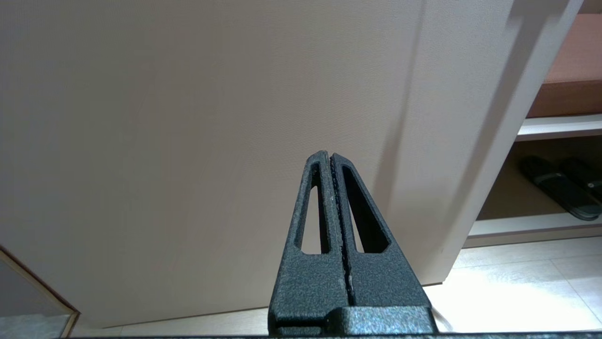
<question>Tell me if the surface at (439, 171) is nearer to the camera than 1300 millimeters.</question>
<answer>yep</answer>
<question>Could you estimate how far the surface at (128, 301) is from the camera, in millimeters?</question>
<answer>728 millimeters</answer>
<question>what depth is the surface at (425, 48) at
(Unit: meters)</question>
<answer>0.410 meters</answer>
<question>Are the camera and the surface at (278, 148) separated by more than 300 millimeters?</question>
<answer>yep</answer>
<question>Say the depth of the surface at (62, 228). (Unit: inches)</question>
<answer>21.8 inches</answer>
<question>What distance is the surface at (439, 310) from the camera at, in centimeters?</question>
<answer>79.9 centimeters</answer>
